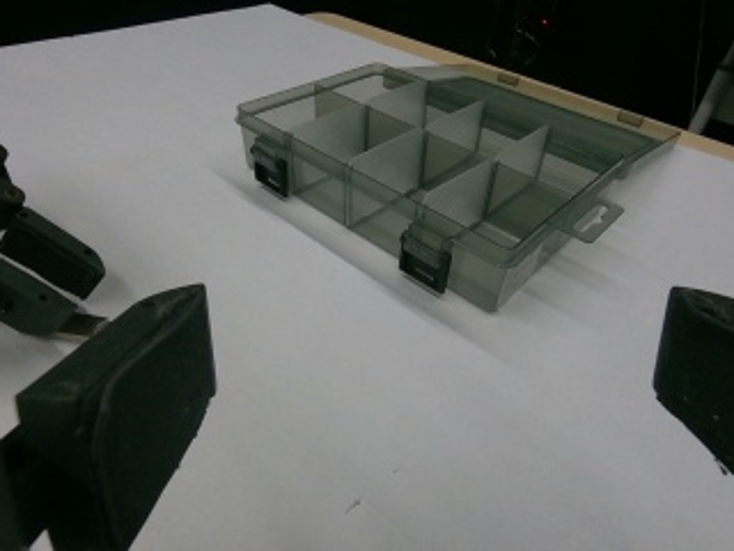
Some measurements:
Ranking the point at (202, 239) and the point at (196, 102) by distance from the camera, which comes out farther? The point at (196, 102).
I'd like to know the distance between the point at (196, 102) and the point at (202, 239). About 7.3 in.
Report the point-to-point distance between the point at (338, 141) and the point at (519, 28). About 66.0 in.
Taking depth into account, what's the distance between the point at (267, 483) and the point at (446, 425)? About 2.7 in.
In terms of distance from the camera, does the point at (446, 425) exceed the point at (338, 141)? No.
